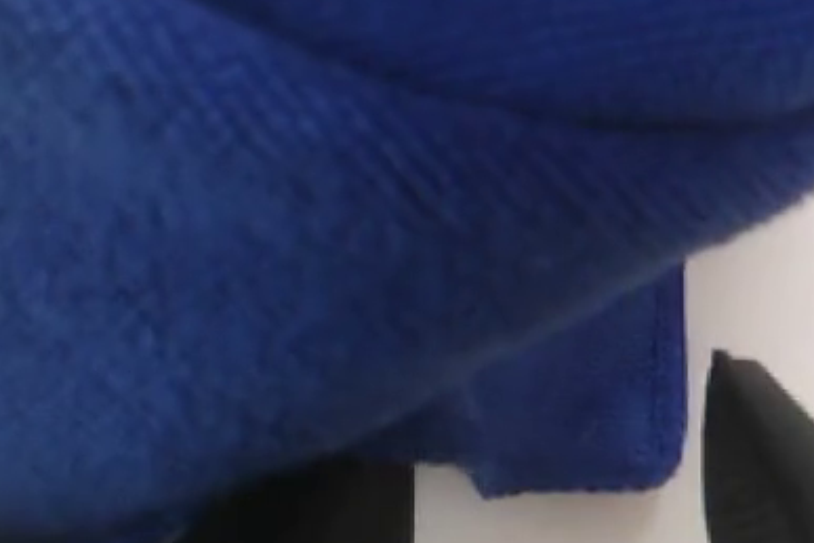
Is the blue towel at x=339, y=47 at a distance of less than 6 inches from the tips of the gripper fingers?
yes
